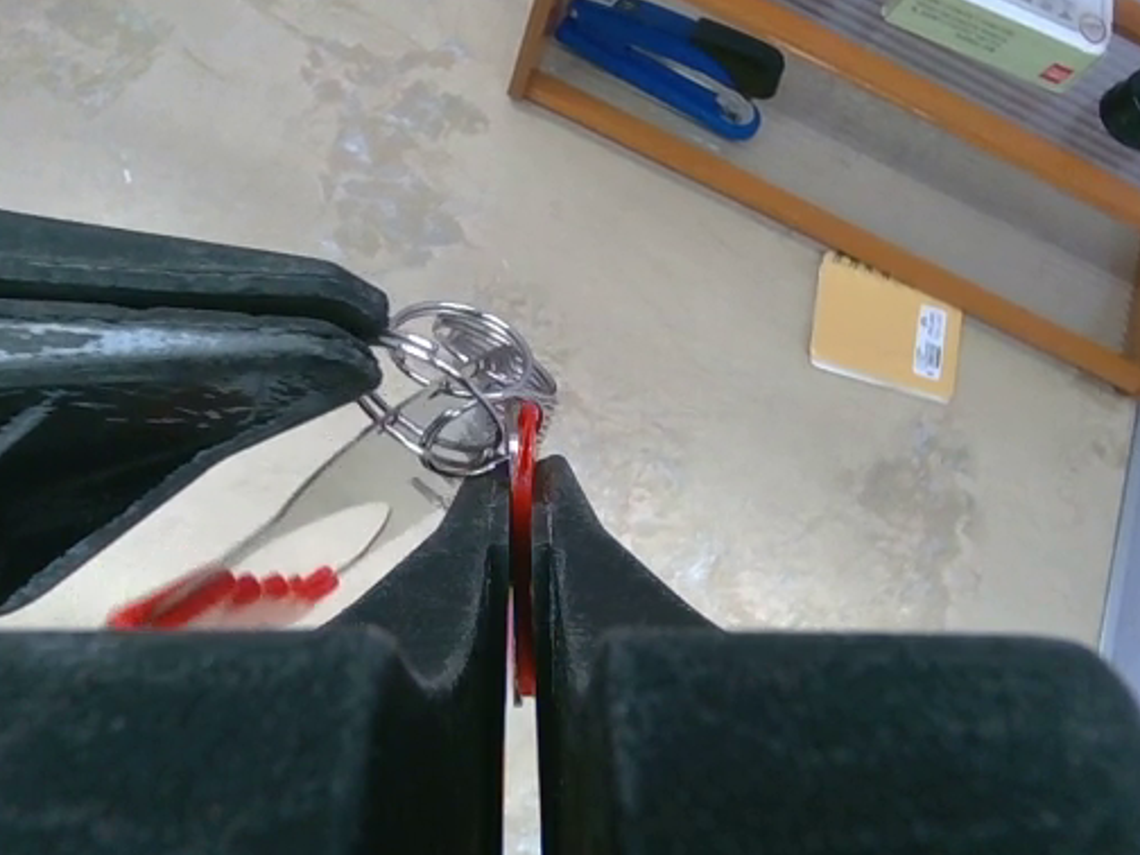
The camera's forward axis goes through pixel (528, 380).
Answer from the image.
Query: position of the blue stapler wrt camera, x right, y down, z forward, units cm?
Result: 11.2, -20.8, 58.4
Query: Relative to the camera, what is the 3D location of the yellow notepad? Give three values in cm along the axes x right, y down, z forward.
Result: 23.9, -3.2, 59.7
